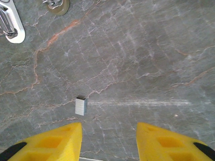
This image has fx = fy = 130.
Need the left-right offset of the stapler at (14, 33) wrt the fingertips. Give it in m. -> Left 0.121 metres.
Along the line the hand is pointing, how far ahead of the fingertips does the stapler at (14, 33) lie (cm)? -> 10.7 centimetres.
